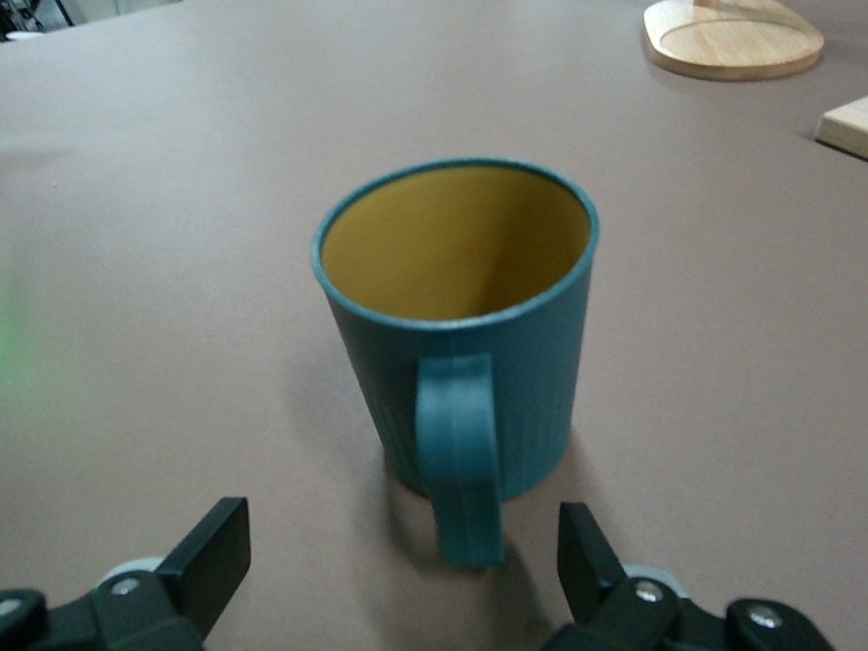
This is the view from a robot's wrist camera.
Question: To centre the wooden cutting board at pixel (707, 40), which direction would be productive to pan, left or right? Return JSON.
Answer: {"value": "right"}

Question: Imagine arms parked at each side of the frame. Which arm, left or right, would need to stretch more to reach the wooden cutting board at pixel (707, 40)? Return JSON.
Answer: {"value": "left"}

